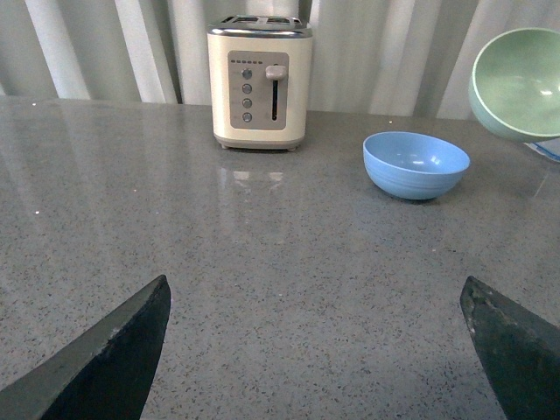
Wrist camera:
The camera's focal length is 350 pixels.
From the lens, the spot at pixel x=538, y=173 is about 21.5 in away.
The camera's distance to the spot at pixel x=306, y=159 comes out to 21.7 in.
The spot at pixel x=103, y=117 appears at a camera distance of 27.5 in.
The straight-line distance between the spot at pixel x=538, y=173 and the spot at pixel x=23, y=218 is 28.3 in.
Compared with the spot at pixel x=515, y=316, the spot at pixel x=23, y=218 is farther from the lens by 12.2 in.
